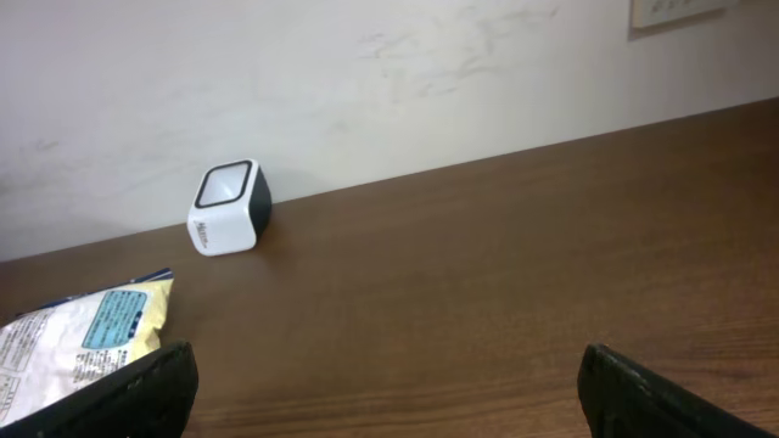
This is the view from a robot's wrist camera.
If the gripper moves 40 centimetres in the direction it points, is it still short of the snack bag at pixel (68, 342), or not? (yes/no) Answer: no
How far across, left or right, is the snack bag from the jaws? Answer in a sentence. Answer: For the fingers to line up with the snack bag, the hand should shift 26.5 centimetres left.
